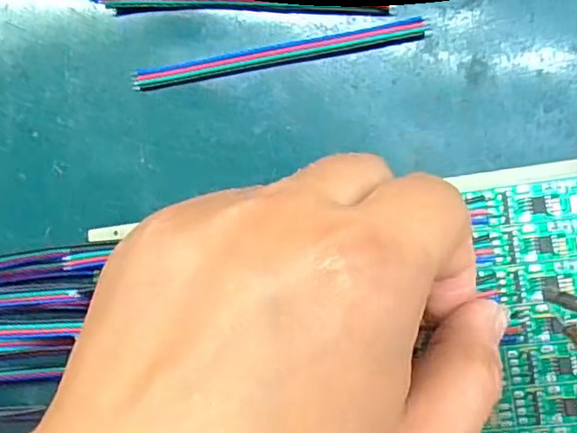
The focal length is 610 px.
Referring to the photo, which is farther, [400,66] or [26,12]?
[26,12]

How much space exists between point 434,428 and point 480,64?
11.3 cm

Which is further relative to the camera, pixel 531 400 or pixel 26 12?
pixel 26 12

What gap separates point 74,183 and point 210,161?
5.0cm

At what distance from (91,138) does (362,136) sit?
9.4 centimetres

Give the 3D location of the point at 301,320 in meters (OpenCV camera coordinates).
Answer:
(0.002, 0.019, 0.110)

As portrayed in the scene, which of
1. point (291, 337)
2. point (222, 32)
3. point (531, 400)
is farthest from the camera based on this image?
point (222, 32)

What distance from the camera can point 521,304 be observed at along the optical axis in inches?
7.23

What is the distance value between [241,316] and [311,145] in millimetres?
96

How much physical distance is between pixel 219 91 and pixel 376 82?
52mm

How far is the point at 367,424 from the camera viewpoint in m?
0.110

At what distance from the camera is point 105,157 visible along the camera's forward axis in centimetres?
21.2

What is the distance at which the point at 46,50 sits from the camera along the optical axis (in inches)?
8.48

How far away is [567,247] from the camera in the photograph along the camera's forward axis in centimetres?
18.2

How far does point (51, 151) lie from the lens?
8.46 inches

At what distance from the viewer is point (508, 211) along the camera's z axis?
185 mm

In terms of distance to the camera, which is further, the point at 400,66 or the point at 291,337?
the point at 400,66

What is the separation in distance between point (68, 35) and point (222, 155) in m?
0.070

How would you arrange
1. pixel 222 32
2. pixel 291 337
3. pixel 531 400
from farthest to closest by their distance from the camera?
pixel 222 32 → pixel 531 400 → pixel 291 337

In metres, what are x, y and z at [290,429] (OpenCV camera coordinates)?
(0.000, 0.037, 0.105)

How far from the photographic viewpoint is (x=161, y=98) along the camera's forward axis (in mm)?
208

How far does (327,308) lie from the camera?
110 millimetres

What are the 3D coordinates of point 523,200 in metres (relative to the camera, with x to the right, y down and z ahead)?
(0.071, -0.005, 0.185)
